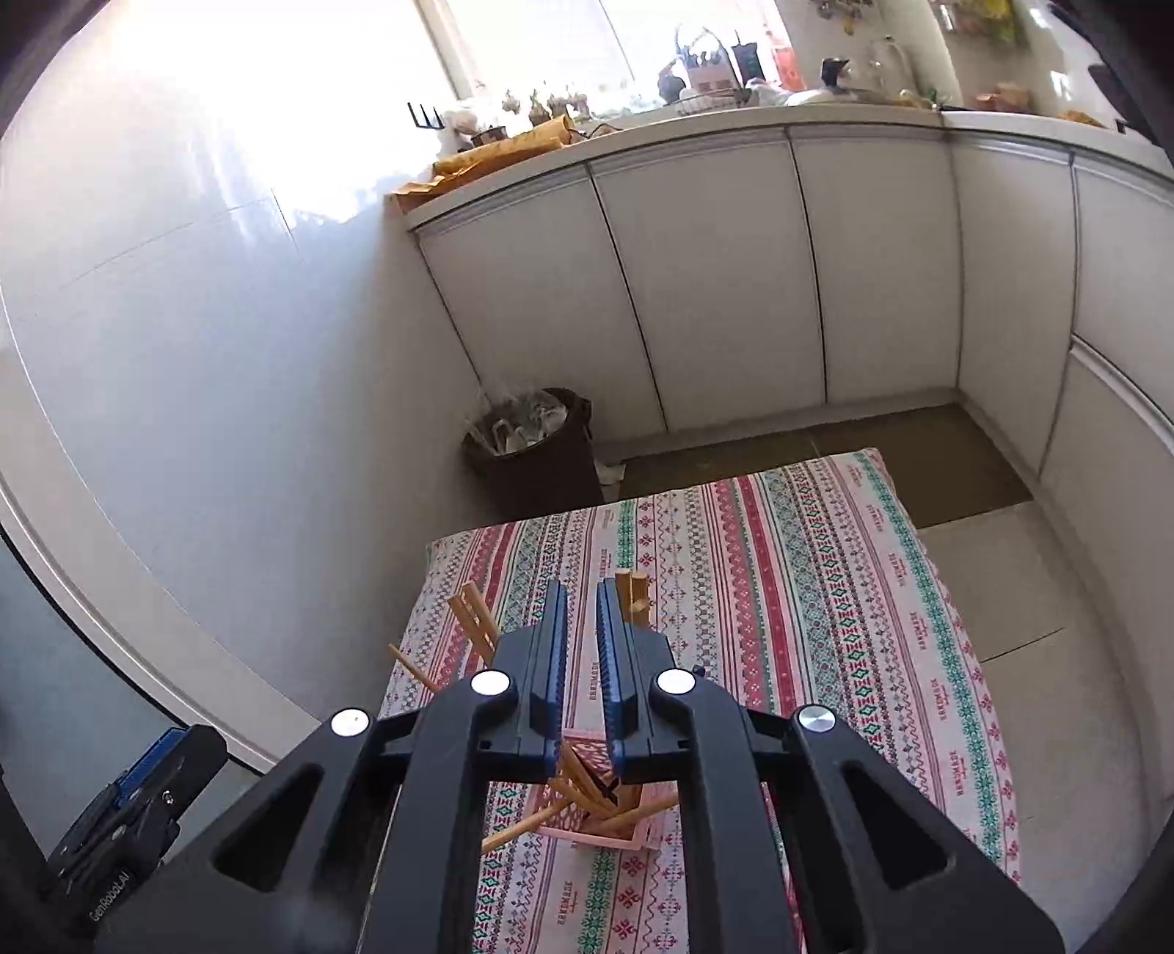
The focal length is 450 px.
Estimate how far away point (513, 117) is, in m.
1.06
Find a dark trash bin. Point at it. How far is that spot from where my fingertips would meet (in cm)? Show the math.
Where the fingertips would meet: pixel (583, 611), depth: about 12.9 cm
Dark trash bin: pixel (544, 478), depth: about 86.6 cm
Forward = object depth - fingertip depth = 86.6 - 12.9 = 73.7 cm
Right of the fingertips: about -6.8 cm
Down from the fingertips: about -5.1 cm
Total distance = sqrt(forward^2 + right^2 + down^2) = sqrt(73.7^2 + (-6.8)^2 + (-5.1)^2) = 74.2 cm
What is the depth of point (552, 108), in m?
1.04
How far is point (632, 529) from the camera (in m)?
0.53
